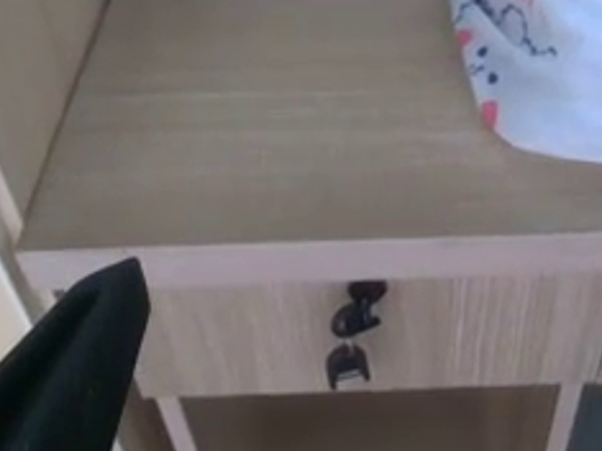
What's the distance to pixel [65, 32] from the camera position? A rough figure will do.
Somewhere near 53 centimeters.
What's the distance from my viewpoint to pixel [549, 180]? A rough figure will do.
Its depth is about 44 centimeters.
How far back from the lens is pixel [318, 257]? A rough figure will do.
About 43 centimeters from the camera.
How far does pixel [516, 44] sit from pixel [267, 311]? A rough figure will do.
About 20 centimeters, straight-line.
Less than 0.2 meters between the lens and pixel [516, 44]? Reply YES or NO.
NO
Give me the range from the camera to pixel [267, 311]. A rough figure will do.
It's 47 centimeters away.
